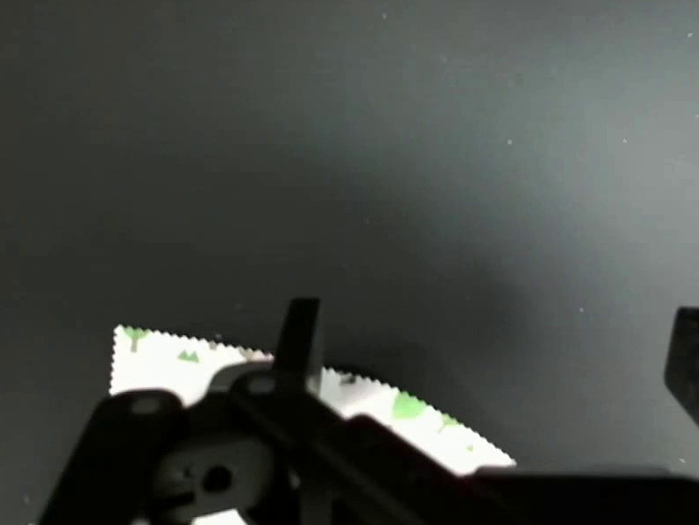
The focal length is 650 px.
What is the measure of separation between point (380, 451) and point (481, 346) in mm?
151

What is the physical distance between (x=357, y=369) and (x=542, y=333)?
0.225 feet

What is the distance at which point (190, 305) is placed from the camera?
23.9cm

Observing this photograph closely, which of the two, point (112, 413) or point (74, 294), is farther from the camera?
point (74, 294)

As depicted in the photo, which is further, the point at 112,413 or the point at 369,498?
the point at 112,413

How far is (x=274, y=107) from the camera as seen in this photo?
0.746 ft

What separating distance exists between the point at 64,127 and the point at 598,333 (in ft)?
0.669

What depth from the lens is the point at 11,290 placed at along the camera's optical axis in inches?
9.50

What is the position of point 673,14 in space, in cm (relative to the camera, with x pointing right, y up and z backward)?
(11.0, 8.4, -21.5)

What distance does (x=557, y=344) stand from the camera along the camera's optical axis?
0.234 m

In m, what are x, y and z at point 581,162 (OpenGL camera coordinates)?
(0.081, 0.035, -0.224)

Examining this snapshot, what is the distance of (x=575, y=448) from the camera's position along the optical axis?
239 millimetres

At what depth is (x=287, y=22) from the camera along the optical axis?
22.3 centimetres

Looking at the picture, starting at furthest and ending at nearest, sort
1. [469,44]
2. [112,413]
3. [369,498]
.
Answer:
[469,44] > [112,413] > [369,498]

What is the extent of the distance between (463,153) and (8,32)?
16.3 centimetres

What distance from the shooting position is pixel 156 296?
0.239 meters

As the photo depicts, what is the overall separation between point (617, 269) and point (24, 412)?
223 mm

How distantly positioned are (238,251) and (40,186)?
74mm

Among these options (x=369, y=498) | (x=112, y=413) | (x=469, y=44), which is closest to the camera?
(x=369, y=498)

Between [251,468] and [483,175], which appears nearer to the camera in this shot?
[251,468]

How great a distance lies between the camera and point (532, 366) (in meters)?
0.236

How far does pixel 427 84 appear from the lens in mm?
223

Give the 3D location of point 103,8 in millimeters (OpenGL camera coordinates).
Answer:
(-84, 87, -226)
